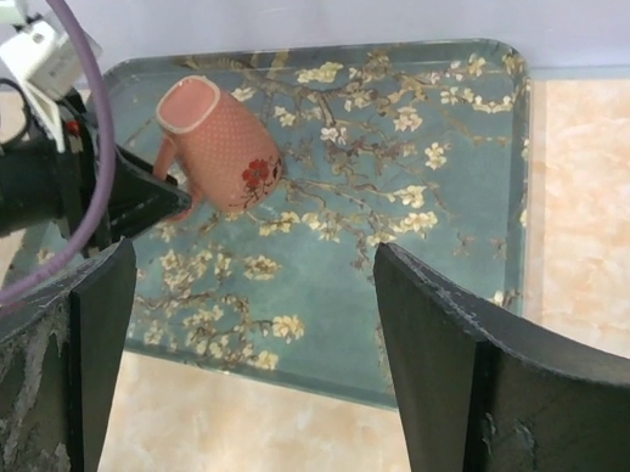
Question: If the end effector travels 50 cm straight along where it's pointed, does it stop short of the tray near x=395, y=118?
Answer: no

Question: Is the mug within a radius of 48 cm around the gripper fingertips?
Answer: yes

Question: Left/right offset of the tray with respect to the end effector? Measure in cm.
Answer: 11.4 to the right

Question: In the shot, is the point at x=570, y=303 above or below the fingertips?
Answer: below

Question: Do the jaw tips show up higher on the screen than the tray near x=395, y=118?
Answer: no

